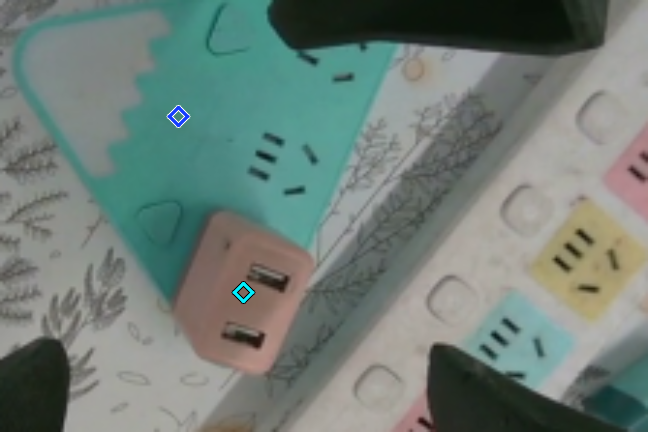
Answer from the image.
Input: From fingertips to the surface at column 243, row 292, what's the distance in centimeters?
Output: 4.2
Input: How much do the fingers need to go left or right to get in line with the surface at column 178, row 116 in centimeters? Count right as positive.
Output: -2.2
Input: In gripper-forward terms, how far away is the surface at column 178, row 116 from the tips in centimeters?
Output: 9.8
